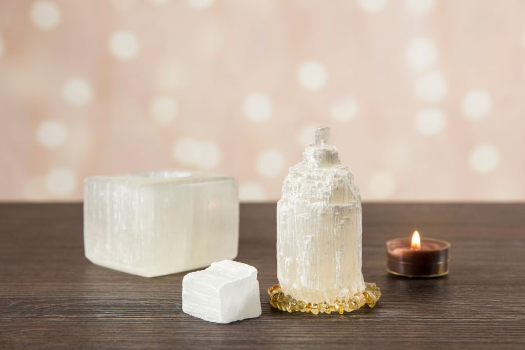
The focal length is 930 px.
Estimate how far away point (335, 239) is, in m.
0.516
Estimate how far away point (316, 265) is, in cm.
51.8
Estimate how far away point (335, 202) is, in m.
0.518
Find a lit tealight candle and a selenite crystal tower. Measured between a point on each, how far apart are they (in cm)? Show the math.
Lit tealight candle: at (417, 256), depth ≈ 58.5 cm
Selenite crystal tower: at (320, 234), depth ≈ 51.5 cm
Difference in the image plane ≈ 6.8 cm
Depth difference = 58.5 - 51.5 = 7.0 cm
Straight-line distance = sqrt(difference in the image plane^2 + depth difference^2) = sqrt(6.8^2 + 7.0^2) = 9.8 cm
